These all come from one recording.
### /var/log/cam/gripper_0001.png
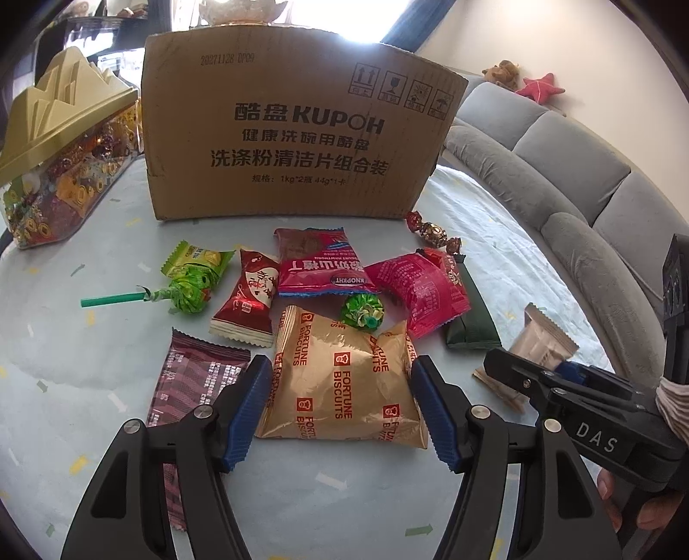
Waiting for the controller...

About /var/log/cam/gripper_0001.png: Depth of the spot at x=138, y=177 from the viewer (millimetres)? 212
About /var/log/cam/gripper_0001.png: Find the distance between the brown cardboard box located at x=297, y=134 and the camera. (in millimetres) 153
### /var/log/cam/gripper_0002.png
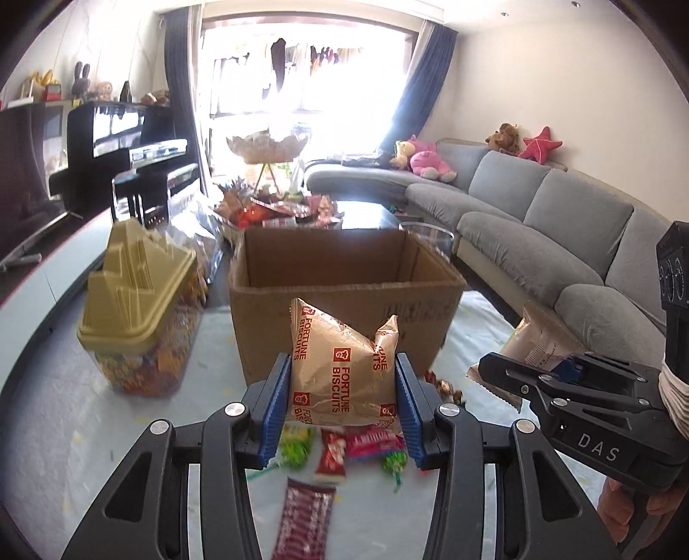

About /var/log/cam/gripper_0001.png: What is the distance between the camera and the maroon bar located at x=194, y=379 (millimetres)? 106
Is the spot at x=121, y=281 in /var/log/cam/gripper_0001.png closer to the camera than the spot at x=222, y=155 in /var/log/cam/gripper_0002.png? Yes
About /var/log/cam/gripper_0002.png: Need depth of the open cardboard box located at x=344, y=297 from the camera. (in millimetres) 224
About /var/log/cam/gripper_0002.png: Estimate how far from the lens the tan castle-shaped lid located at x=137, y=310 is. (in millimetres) 214
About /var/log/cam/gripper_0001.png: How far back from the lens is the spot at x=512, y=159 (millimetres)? 776
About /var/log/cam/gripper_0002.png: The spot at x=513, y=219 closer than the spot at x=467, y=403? No
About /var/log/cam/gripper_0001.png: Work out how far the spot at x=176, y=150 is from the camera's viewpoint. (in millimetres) 134
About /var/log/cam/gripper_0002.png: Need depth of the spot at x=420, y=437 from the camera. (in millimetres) 67
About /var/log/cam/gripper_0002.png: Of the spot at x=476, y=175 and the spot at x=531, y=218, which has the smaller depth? spot at x=531, y=218
